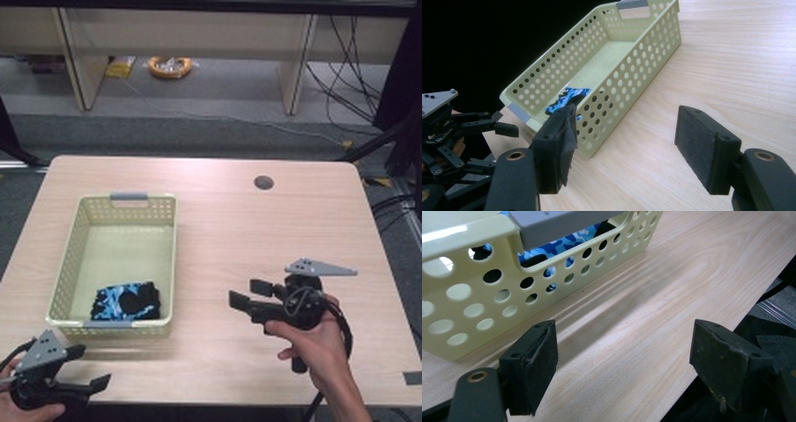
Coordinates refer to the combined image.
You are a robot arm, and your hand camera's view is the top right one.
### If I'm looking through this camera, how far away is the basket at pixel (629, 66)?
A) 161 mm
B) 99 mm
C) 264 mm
C

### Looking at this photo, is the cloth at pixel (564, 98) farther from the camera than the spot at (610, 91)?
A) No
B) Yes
B

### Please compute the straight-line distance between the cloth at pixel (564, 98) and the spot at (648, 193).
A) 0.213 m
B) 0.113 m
A

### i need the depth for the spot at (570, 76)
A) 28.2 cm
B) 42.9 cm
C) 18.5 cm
B

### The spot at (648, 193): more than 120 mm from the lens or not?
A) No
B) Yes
B

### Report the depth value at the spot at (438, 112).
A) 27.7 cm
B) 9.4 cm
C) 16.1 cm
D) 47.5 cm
A

